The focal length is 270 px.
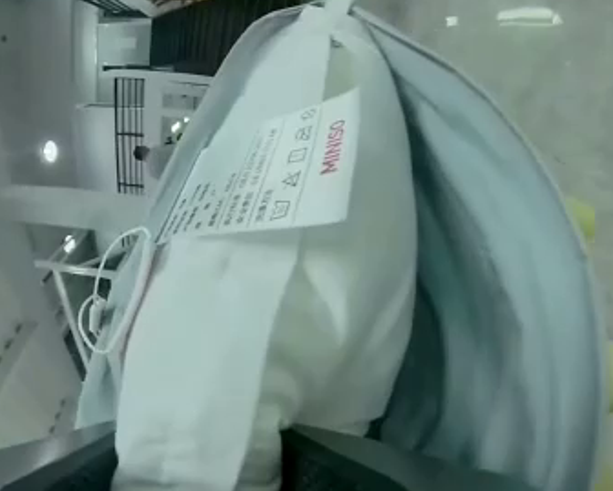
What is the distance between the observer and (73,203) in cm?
154.1

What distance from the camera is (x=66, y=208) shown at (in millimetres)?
1525

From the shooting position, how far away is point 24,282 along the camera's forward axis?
1.751 meters

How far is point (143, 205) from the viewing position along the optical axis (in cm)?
175.4

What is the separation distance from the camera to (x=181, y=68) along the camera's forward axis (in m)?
2.904
